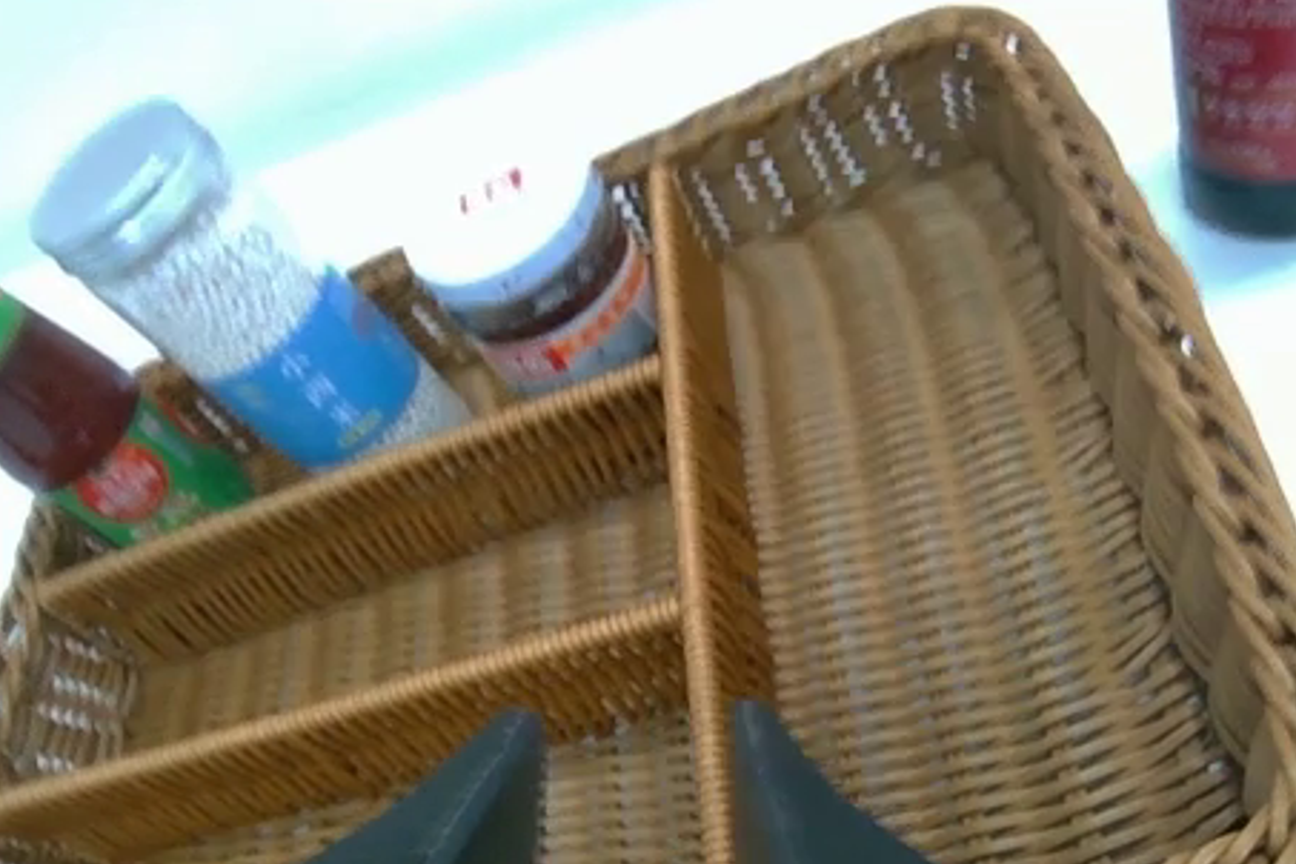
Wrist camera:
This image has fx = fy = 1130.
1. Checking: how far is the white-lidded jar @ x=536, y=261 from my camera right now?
about 31.3 cm
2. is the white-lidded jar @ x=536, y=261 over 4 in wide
no
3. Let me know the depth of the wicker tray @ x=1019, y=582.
about 30.2 cm
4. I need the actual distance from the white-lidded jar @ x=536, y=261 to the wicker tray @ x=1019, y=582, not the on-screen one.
about 15.9 cm
